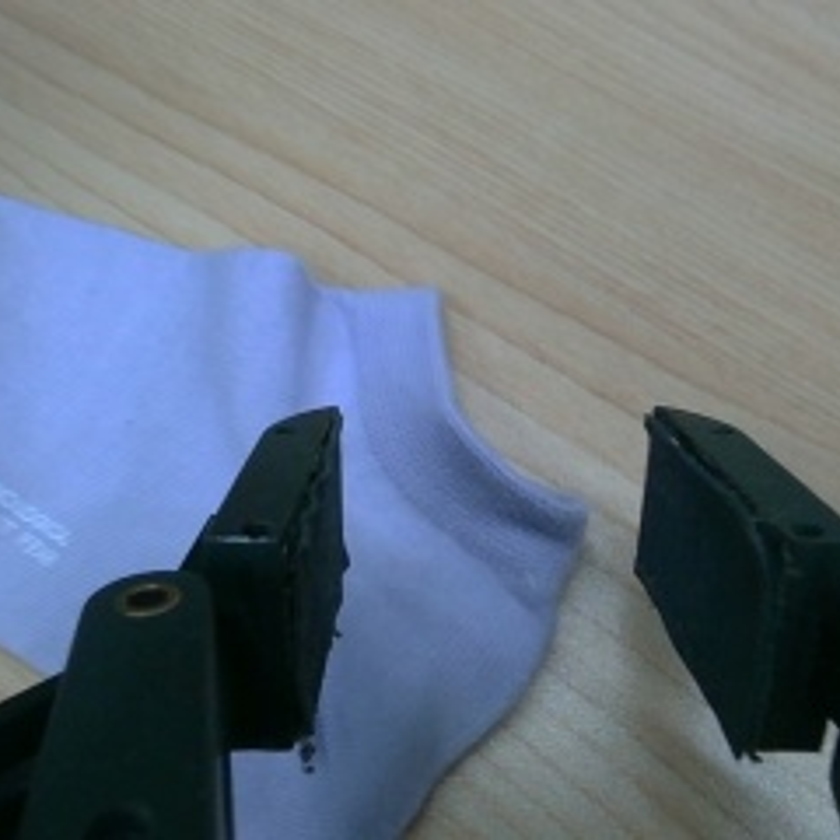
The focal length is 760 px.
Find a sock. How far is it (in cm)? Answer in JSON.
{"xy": [15, 376], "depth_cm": 14.8}
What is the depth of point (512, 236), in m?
0.155
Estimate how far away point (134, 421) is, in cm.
14.1
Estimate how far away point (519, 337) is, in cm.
14.4
